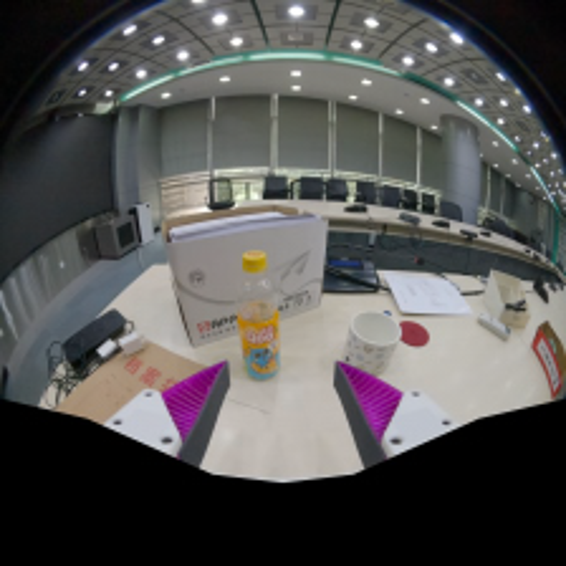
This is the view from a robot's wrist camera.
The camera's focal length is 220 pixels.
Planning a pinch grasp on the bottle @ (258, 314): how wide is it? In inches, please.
Looks like 2.0 in.
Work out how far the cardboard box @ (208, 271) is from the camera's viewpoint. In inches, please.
Roughly 14.0 in.
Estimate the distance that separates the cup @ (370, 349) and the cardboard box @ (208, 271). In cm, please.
Roughly 29.3 cm in a straight line.
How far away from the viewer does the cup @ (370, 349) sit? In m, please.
The camera is 0.320 m from the cup @ (370, 349).
